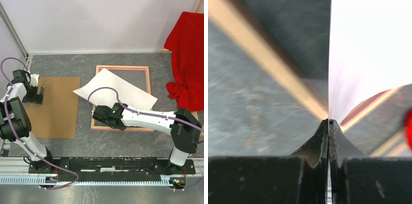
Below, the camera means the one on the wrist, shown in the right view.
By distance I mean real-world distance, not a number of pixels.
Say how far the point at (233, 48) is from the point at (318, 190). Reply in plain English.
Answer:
The distance from the point at (233, 48) to the point at (318, 190) is 0.150 m.
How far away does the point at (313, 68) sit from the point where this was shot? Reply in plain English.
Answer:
The point at (313, 68) has a depth from the camera of 0.217 m.
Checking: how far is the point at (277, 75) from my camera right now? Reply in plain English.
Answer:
The point at (277, 75) appears at a camera distance of 0.180 m.
